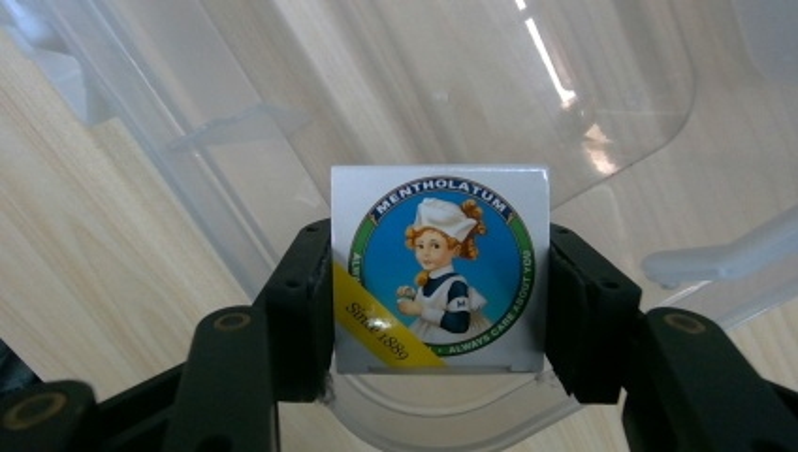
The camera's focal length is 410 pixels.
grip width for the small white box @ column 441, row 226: 4.4 centimeters
